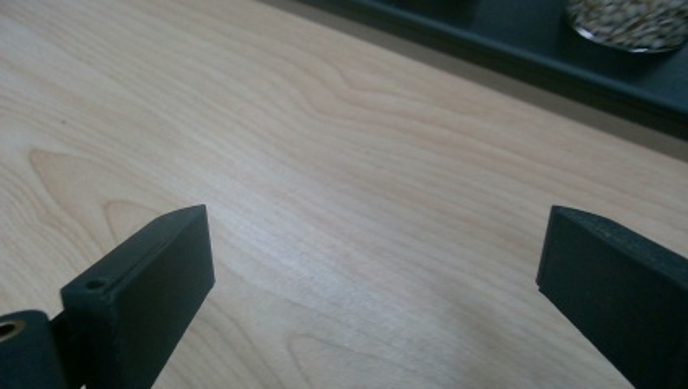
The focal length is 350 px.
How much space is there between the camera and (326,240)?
0.137 meters

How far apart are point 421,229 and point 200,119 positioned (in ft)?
0.397

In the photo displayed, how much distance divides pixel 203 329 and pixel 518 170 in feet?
0.459

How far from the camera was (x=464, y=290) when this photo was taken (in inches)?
4.90

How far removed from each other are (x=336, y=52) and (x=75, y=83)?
0.147m

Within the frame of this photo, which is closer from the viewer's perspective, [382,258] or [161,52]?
[382,258]

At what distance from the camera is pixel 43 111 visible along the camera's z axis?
0.184 meters

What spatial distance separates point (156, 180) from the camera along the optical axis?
0.511ft

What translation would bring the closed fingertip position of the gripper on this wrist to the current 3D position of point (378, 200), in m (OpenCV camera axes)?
(0.006, -0.004, 0.035)

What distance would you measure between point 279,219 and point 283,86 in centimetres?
8.3

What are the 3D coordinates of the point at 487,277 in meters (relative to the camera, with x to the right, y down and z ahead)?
(0.052, 0.030, 0.127)

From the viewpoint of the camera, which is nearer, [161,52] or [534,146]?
[534,146]

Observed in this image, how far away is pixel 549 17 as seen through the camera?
0.669 feet

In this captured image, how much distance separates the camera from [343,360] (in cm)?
11.2

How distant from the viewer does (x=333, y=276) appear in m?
0.128

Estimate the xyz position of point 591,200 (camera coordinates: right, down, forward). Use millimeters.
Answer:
(102, 2, 144)

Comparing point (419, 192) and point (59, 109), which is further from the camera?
point (59, 109)

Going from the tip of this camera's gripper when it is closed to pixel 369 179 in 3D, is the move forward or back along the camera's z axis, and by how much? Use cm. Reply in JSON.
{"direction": "forward", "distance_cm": 4.1}

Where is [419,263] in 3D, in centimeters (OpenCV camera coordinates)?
(2.8, 2.6, 13.1)

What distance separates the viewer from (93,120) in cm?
17.9

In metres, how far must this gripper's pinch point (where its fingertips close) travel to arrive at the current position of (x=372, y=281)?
0.029

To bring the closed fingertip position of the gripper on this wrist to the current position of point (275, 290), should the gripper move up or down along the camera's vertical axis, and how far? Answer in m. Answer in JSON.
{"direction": "down", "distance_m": 0.028}

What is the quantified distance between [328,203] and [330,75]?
84 millimetres

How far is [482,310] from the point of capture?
12.0 centimetres

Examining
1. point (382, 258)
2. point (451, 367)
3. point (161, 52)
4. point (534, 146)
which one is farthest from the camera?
point (161, 52)

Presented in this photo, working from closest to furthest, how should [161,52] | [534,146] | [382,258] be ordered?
[382,258] → [534,146] → [161,52]

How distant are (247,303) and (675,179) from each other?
0.594 ft
